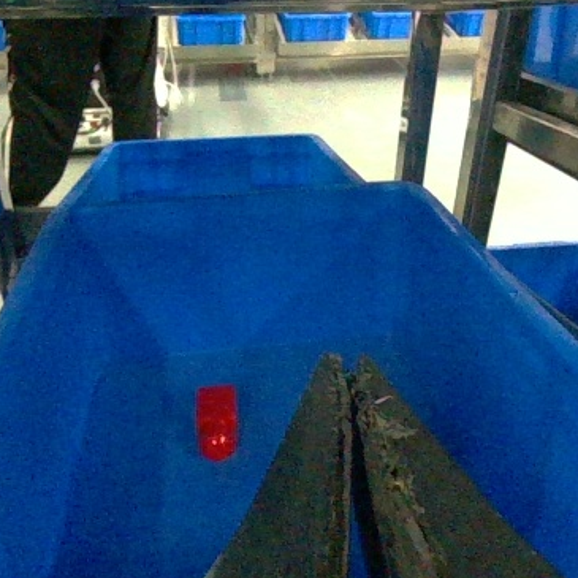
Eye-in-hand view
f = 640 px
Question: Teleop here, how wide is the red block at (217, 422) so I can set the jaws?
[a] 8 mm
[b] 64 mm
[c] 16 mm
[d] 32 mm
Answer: [d] 32 mm

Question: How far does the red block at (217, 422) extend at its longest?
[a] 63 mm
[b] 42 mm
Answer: [a] 63 mm

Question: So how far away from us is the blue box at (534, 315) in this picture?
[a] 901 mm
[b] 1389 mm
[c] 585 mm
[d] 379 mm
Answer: [d] 379 mm

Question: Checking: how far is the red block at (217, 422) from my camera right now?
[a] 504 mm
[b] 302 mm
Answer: [a] 504 mm

